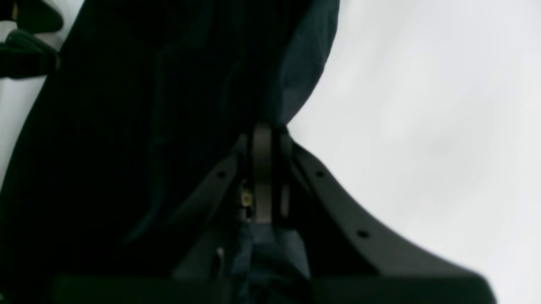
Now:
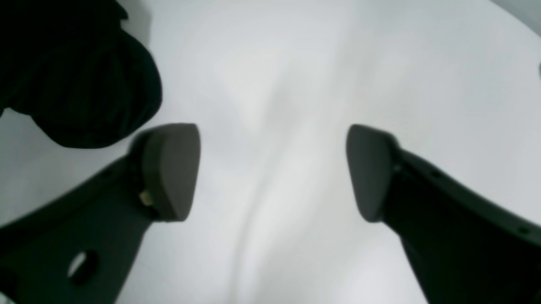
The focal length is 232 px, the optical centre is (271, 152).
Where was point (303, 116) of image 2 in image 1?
[399, 92]
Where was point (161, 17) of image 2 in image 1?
out of view
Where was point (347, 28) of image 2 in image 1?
out of view
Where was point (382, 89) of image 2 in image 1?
[513, 76]
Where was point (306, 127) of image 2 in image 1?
[401, 108]
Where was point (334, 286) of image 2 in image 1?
out of view
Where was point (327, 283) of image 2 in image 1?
out of view
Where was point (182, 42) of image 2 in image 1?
out of view
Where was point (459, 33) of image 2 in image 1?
out of view
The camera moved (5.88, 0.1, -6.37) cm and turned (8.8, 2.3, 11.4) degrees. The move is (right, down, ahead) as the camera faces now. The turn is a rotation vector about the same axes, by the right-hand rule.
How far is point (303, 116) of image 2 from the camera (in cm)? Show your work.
Same point in image 1: (399, 92)
Lens distortion: small
Corrected for the turn = (399, 92) rotated by (-8.8, -2.3, -11.4) degrees = (373, 108)
Disparity in x = 373 - 303 = 70 px
Pixels from centre = 373 - 271 = 102 px
Depth = (focal length · move right - pixels from centre · move ahead) / disparity = (232 · 5.88 - 102 · (-6.37)) / 70 = (1364.16 - (-649.74)) / 70 = 2013.9 / 70 = 28.8 cm
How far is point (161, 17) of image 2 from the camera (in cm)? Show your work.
Same point in image 1: out of view, so can't triangulate
Depth by eye ≈ 32.0 cm
